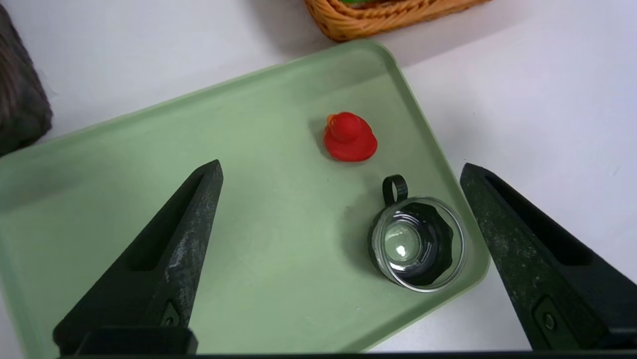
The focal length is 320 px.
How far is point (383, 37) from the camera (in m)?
0.352
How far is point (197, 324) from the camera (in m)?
0.262
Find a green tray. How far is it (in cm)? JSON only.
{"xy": [268, 319], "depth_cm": 27.2}
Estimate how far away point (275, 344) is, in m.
0.269
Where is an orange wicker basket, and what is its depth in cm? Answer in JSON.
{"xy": [378, 19], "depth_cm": 25.5}
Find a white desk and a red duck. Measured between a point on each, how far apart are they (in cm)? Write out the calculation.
White desk: pixel (537, 99), depth ≈ 36.7 cm
Red duck: pixel (351, 136), depth ≈ 27.9 cm
Gap in the image plane ≈ 23.2 cm
Depth gap = 36.7 - 27.9 = 8.8 cm
Distance = sqrt(gap in the image plane^2 + depth gap^2) = sqrt(23.2^2 + 8.8^2) = 24.8 cm
